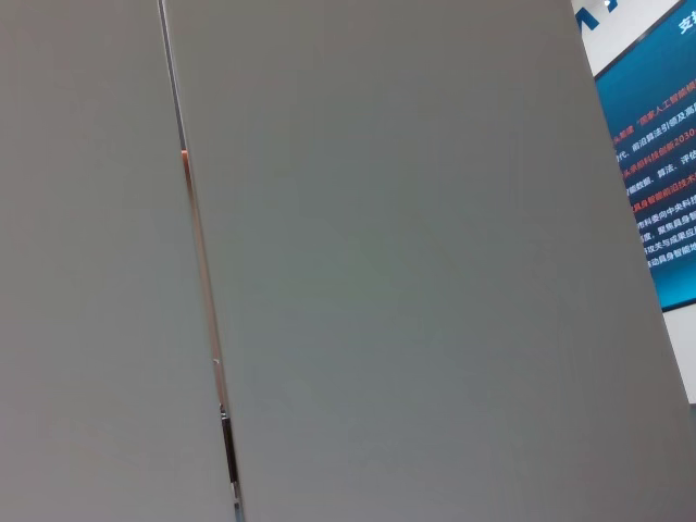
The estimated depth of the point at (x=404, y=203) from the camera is 53.5 centimetres.
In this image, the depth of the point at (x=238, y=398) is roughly 45.2 centimetres.
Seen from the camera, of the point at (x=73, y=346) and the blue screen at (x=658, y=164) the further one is the blue screen at (x=658, y=164).
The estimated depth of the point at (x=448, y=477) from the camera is 49.8 centimetres.
